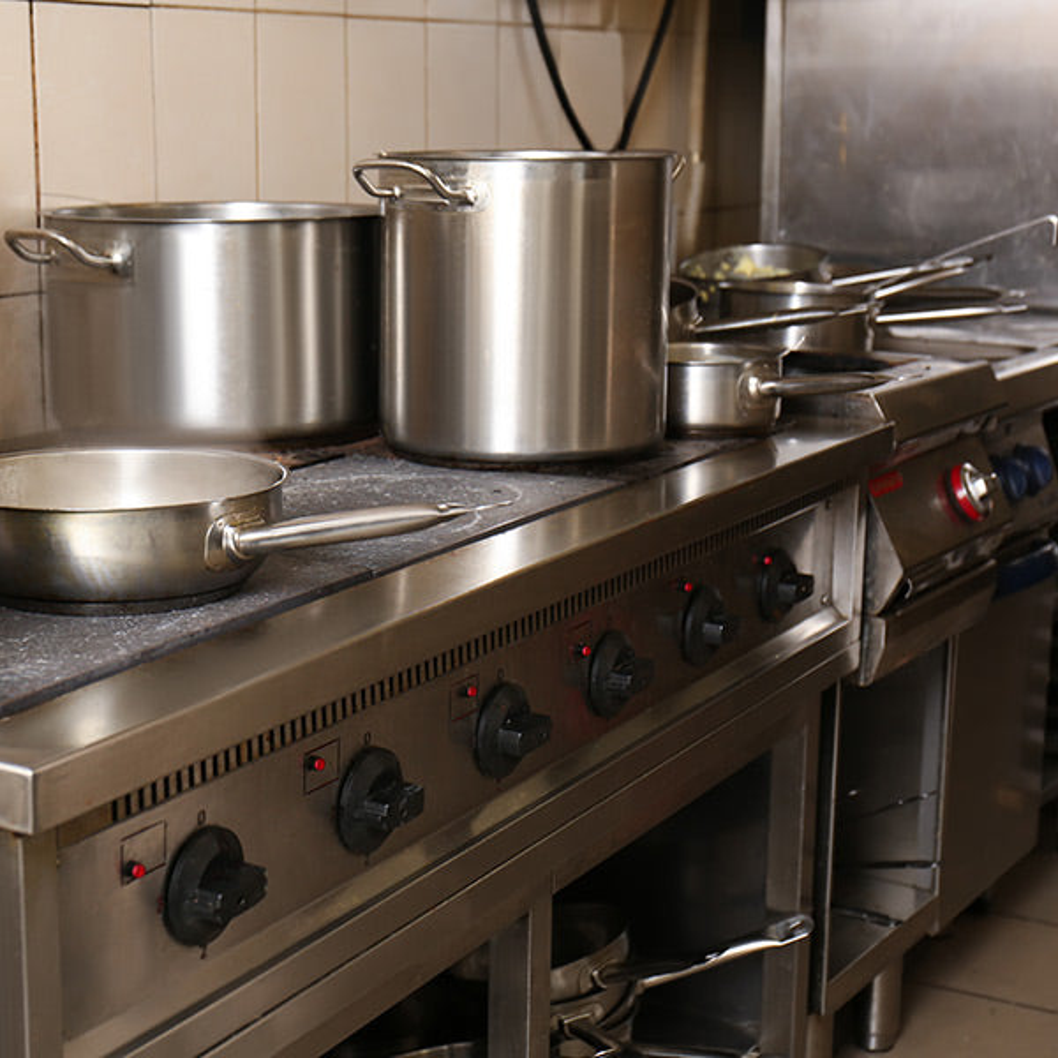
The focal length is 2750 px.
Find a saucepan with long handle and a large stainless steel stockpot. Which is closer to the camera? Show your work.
Saucepan with long handle: pixel (134, 522), depth ≈ 226.6 cm
Large stainless steel stockpot: pixel (210, 321), depth ≈ 284.5 cm
Comparison: 226.6 < 284.5
Closer: saucepan with long handle
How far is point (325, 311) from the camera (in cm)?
292.3
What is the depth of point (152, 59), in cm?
321.3
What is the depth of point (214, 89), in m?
3.32
